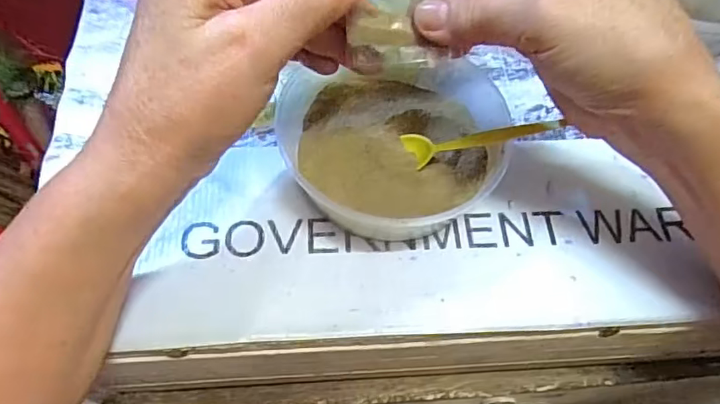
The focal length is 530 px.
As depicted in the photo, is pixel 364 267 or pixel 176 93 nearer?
pixel 176 93

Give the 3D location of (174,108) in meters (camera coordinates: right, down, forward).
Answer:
(-0.063, -0.031, 0.183)

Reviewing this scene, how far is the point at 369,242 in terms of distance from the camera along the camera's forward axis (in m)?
0.270

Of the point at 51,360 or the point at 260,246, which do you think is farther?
the point at 260,246

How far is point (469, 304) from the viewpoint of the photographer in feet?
0.837

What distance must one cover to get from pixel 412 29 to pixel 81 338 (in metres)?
0.185

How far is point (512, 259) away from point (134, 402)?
230mm

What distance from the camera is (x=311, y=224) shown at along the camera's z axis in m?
0.272

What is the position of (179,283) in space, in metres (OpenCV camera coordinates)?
(-0.085, 0.039, 0.251)

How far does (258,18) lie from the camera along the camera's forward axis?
18.3cm

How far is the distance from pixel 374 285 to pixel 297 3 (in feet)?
0.435

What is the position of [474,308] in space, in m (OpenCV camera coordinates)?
(0.056, 0.052, 0.254)

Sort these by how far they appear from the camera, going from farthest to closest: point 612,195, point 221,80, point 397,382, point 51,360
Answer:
point 397,382
point 612,195
point 51,360
point 221,80

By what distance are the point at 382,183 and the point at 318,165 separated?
0.034 meters

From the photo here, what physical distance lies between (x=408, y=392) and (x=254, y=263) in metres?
0.131

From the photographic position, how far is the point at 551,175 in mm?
293

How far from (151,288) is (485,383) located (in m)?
0.206

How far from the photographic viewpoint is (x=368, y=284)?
257 mm

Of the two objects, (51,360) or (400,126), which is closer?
(51,360)

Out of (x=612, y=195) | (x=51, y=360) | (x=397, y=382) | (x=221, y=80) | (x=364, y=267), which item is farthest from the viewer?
(x=397, y=382)

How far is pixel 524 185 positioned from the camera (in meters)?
0.288

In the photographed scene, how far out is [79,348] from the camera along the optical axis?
8.32 inches

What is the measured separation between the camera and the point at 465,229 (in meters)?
0.275
